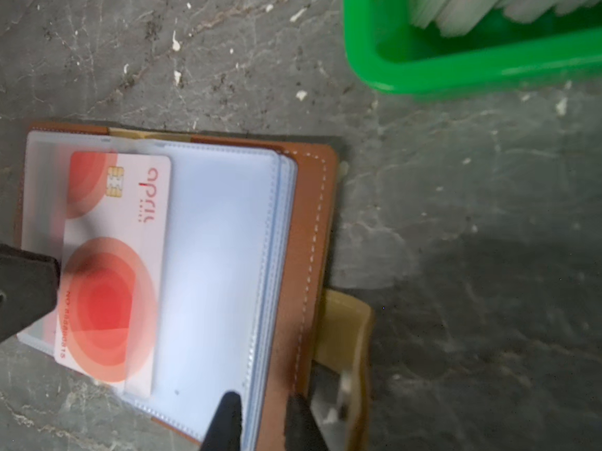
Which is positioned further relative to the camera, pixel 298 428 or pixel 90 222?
pixel 90 222

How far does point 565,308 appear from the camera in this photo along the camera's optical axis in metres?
0.094

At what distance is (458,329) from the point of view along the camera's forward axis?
0.101 meters

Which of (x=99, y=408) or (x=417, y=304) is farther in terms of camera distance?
(x=99, y=408)

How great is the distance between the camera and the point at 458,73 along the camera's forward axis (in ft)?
0.208

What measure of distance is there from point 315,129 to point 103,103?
103 millimetres

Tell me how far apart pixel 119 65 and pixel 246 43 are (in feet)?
0.215

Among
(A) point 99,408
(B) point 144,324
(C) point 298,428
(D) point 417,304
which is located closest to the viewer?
(C) point 298,428

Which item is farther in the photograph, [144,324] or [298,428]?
[144,324]

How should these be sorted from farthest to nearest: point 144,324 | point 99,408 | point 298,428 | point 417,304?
point 99,408, point 144,324, point 417,304, point 298,428

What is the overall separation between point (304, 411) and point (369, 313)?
3.4cm

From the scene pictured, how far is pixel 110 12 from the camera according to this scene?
0.148 metres

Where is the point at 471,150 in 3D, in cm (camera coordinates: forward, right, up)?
(10.0, 4.5, 1.9)

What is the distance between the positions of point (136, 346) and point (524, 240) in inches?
5.10

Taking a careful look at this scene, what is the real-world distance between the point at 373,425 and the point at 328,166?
0.242 feet

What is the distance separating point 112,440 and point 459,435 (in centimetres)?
13.6

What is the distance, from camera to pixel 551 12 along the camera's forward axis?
9.2 centimetres

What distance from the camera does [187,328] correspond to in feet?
0.397

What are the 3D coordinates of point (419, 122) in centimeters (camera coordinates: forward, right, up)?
(10.4, 3.3, 2.8)

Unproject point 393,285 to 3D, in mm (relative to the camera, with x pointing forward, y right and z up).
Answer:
(106, 26, -16)

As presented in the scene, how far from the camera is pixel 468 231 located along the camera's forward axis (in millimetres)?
100

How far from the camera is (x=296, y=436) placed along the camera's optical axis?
0.255ft

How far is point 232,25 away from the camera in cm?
12.5
